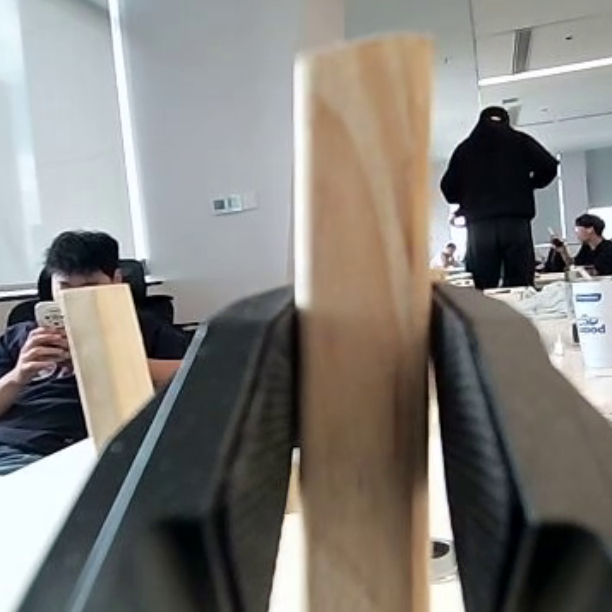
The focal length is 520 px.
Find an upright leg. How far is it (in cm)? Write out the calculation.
Position in the image: (367, 141)
Endpoints: (300, 352), (427, 352)
Apparent size = 427 - 300 = 127 px
Actual size ≈ 2.1 cm
Depth = focal length · actual size / apparent size = 520 · 2.1 / 127 = 8.6 cm
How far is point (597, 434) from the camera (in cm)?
6.2
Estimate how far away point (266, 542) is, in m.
0.070
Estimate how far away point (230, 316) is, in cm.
7.9
